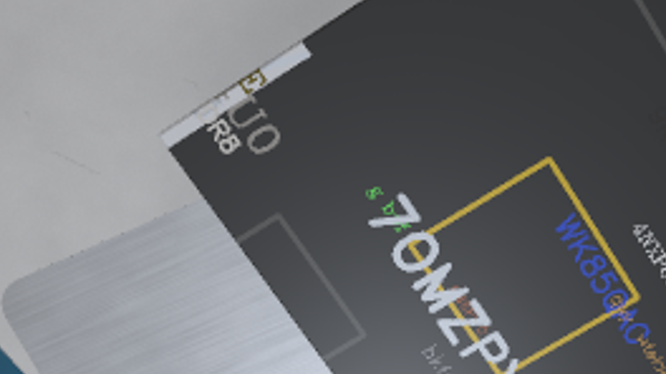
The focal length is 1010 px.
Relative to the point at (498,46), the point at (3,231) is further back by 9.8 cm.
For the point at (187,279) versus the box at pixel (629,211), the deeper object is the point at (187,279).
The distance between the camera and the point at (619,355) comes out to 32.5 cm.
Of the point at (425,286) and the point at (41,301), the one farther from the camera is the point at (41,301).
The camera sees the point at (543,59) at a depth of 30.3 cm.
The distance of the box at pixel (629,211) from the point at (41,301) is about 22.7 cm.
